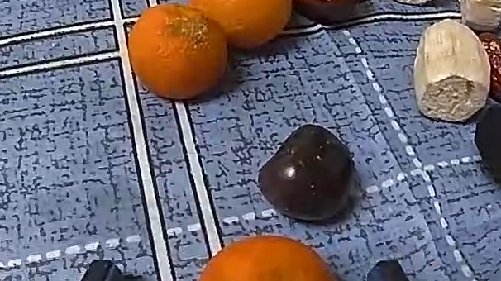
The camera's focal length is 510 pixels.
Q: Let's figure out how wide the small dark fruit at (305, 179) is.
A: 1.0 inches.
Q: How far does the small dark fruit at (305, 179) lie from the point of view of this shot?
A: 5.2 inches.
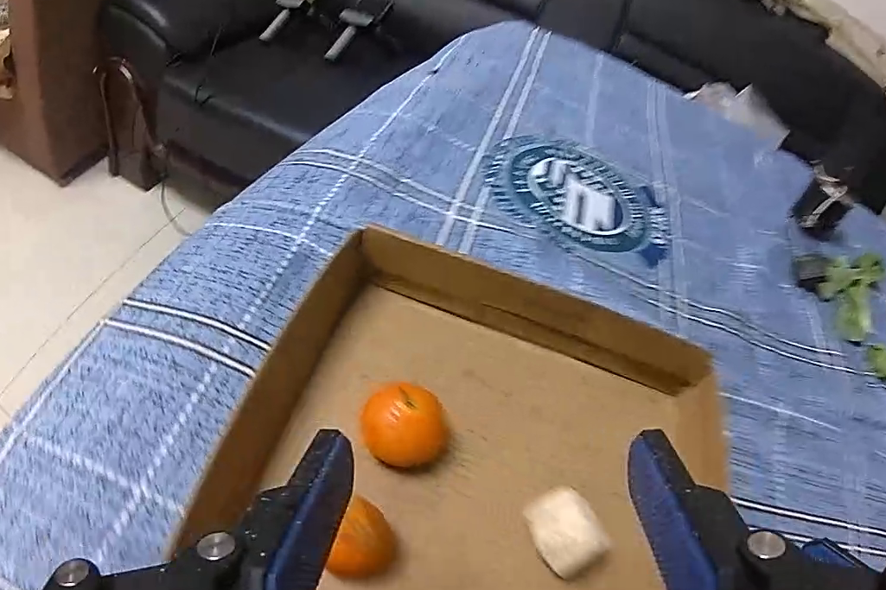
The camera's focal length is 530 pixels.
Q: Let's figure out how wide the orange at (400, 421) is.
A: 1.4 inches.
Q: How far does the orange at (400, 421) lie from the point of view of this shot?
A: 8.0 inches.
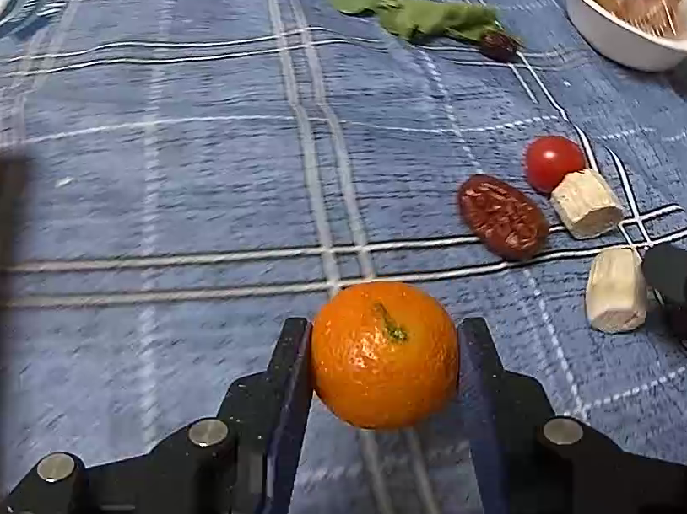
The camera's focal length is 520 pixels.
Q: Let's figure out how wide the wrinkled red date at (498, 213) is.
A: 1.1 inches.
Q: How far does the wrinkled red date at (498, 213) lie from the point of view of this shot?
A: 8.6 inches.
